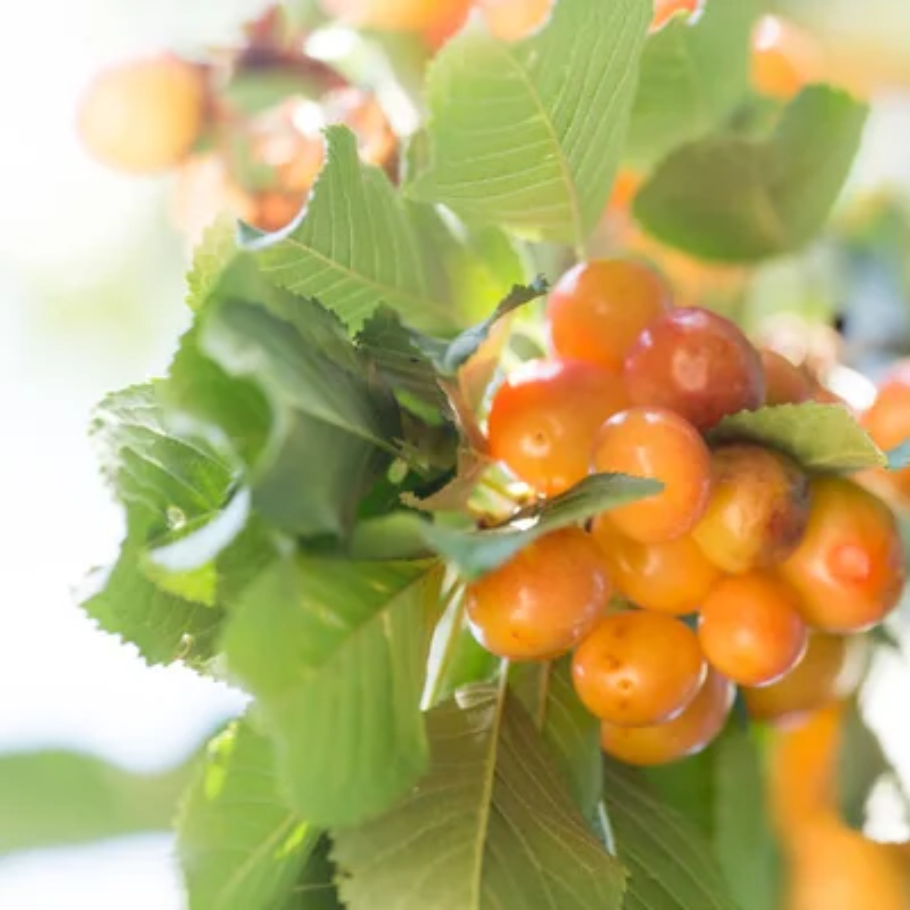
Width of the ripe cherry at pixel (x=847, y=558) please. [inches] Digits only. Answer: 0.8
